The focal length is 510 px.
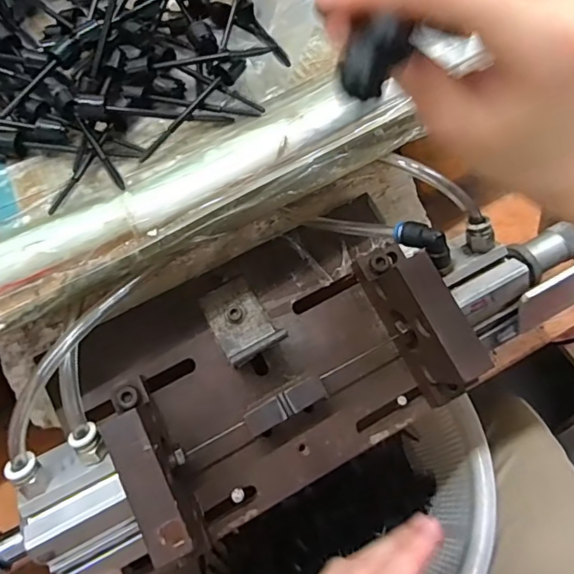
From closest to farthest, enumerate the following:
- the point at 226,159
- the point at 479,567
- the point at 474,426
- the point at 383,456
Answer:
the point at 226,159 < the point at 479,567 < the point at 474,426 < the point at 383,456

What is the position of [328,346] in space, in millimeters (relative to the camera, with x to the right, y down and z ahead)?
(27, 38, 341)

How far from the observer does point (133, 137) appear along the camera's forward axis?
29.0 cm

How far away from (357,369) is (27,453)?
0.20 meters

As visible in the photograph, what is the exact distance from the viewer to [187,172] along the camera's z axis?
25.2 cm

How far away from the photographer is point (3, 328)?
0.24 metres

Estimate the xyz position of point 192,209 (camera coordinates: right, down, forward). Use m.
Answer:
(-0.049, -0.040, 0.256)

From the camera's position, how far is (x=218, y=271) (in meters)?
0.34

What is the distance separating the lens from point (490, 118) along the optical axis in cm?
17.7

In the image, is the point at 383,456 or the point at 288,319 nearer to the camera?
the point at 288,319

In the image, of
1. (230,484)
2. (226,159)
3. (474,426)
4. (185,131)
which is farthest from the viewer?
(474,426)

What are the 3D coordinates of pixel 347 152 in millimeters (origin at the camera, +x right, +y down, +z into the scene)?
(34, -76, 281)

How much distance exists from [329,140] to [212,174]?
0.07m

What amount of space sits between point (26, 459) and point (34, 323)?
11.1 centimetres

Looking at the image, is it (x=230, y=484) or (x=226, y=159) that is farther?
(x=230, y=484)

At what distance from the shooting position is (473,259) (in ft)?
0.99

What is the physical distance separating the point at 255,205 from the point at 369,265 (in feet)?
0.32

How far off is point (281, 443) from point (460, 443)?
281 millimetres

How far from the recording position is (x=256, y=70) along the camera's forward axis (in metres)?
0.30

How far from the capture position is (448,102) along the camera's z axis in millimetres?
181

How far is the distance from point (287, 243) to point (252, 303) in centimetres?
4.9

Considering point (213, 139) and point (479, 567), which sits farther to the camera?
point (479, 567)

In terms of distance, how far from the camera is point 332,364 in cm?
33.9
